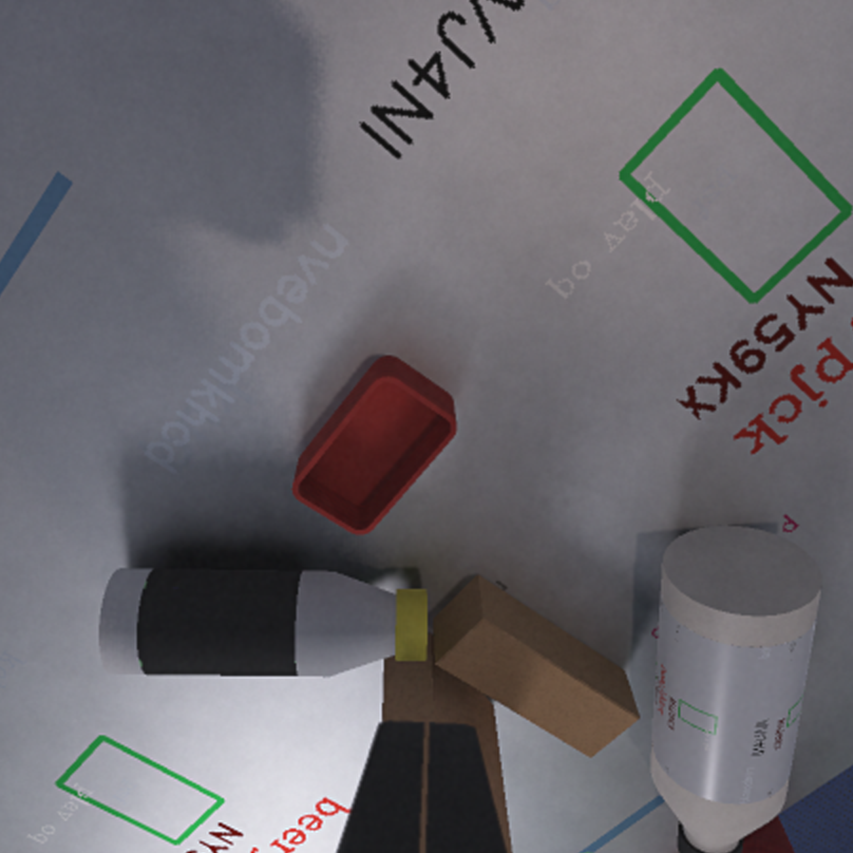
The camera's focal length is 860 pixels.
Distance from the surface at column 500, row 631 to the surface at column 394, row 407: 10.4 cm
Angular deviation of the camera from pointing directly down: 27°
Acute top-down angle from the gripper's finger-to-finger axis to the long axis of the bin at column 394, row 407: 54°
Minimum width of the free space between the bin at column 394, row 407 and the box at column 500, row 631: 5.9 cm
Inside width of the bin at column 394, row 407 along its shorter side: 3.3 cm
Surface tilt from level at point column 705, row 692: 37°
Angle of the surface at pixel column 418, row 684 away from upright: 0°
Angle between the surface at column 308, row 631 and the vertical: 59°
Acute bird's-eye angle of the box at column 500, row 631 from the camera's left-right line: 39°
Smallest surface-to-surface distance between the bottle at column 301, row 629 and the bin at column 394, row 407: 2.5 cm
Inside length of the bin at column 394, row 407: 6.1 cm
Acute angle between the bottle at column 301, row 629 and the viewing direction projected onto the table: 86°
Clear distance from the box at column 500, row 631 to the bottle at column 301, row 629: 0.4 cm
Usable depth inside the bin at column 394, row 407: 1.8 cm
